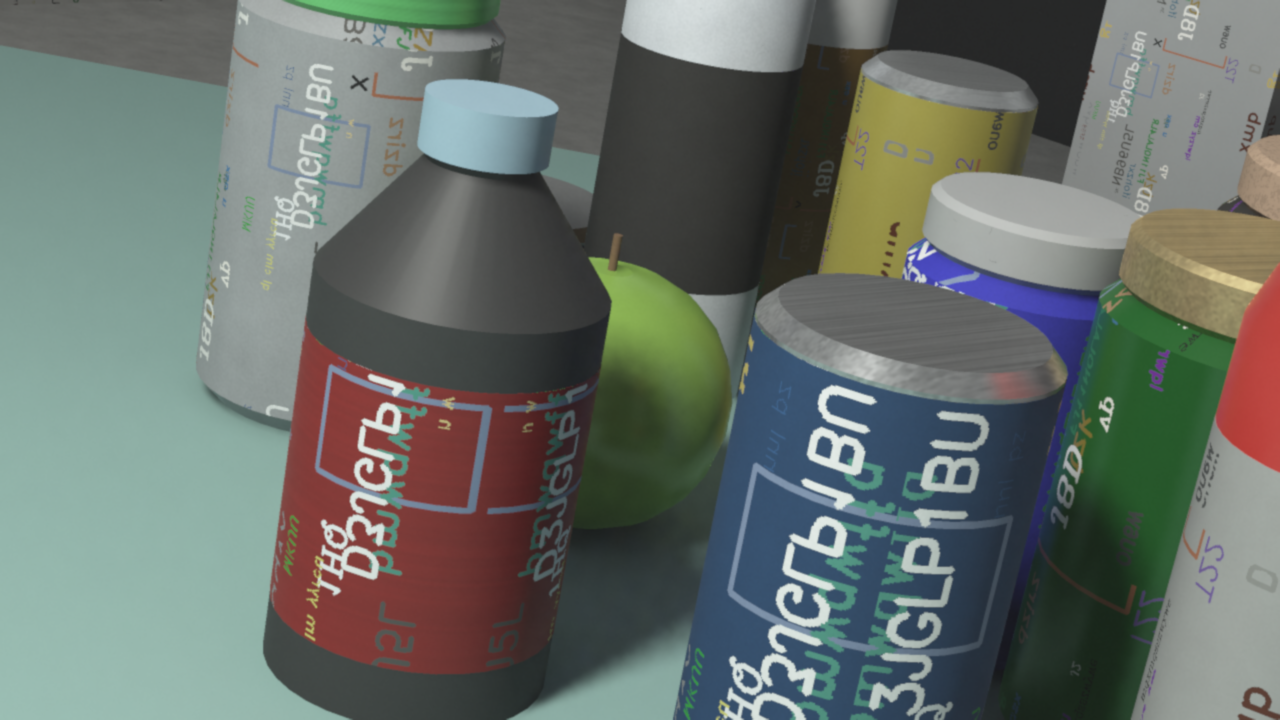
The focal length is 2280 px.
3D dist point column 662, row 367 to the bottle at column 439, row 428 (centimetres) = 12.5
nearest to cam (point column 590, row 609|point column 993, row 613) = point column 993, row 613
distance from camera to the bottle at column 439, row 428 (centimetres) = 49.8
point column 212, row 119 depth (from camera) (centimetres) = 98.7
more distant of point column 662, row 367 / point column 830, row 202 = point column 830, row 202
sensor-to-point column 174, row 678 distance (centimetres) = 52.7
depth reading for point column 319, row 36 (centimetres) = 63.2
